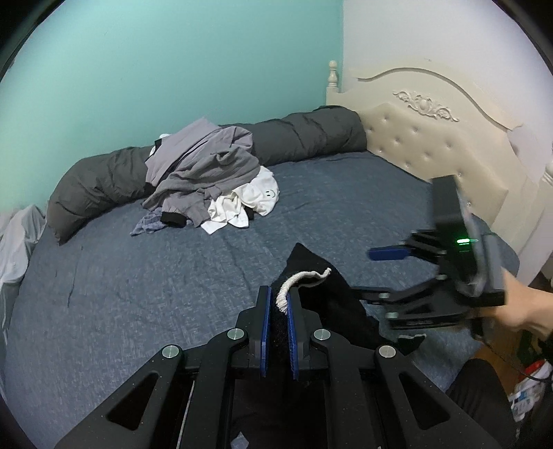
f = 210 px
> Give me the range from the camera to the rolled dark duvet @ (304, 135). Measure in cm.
99.2 centimeters
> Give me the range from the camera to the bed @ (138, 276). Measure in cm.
50.1 centimeters
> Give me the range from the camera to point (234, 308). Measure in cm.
45.3 centimeters
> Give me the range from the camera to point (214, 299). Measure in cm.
46.8 centimeters
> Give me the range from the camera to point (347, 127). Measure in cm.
100.1 centimeters
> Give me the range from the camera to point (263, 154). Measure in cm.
95.0 centimeters
